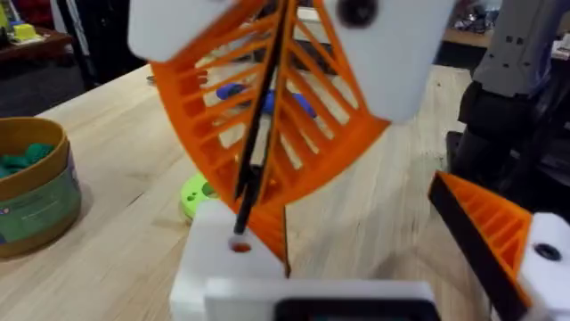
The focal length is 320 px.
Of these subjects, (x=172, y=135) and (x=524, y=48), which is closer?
(x=524, y=48)

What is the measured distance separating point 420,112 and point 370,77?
1.927 ft

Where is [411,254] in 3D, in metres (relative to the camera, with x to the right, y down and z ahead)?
(0.142, 0.099, 0.355)

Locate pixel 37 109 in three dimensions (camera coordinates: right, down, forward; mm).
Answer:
(-1913, -427, 2536)

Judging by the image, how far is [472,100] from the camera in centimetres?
39.9

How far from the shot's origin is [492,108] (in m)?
0.387

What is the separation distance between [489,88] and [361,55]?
360 millimetres

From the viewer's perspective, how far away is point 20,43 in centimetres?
125.6

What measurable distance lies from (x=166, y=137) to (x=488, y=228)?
0.476 m

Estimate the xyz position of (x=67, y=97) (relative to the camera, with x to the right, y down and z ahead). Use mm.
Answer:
(-1800, -553, 2712)

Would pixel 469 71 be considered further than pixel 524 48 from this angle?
Yes

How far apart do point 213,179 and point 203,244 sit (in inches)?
1.57

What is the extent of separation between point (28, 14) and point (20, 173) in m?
3.937

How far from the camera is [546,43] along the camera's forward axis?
1.110 feet

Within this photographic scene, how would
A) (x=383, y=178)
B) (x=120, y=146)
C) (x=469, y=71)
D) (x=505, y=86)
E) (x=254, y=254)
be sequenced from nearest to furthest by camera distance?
(x=254, y=254), (x=505, y=86), (x=383, y=178), (x=120, y=146), (x=469, y=71)

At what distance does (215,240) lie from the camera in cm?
11.3

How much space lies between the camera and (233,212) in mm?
138

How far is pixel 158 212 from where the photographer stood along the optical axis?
1.293 feet

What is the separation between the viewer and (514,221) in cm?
16.4

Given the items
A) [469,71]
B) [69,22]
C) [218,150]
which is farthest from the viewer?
[69,22]

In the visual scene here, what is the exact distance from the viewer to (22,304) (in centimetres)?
29.5

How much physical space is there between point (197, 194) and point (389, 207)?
0.242m

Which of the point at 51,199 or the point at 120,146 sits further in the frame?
the point at 120,146
